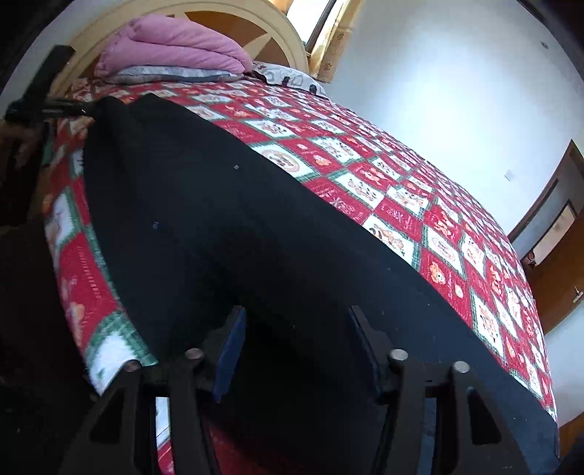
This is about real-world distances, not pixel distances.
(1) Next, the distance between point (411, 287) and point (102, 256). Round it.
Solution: It's about 26cm.
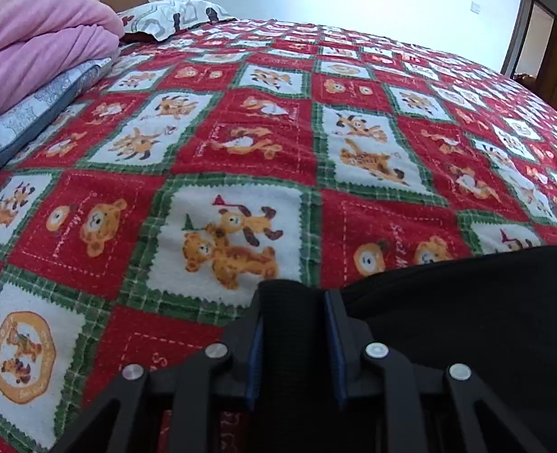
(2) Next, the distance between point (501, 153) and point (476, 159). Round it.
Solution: It's about 9cm.
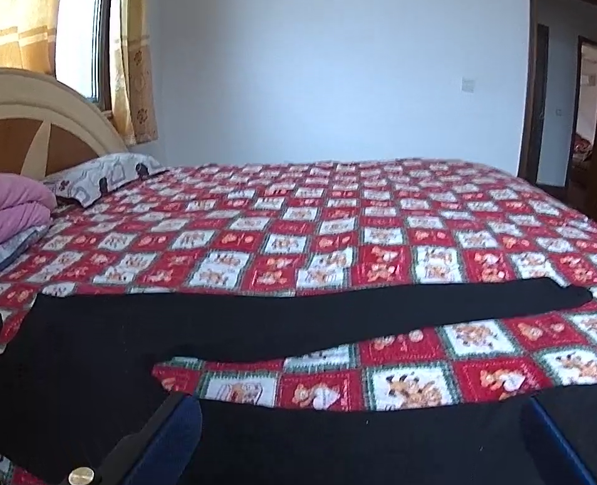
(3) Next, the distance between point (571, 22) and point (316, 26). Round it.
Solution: It's about 321cm.
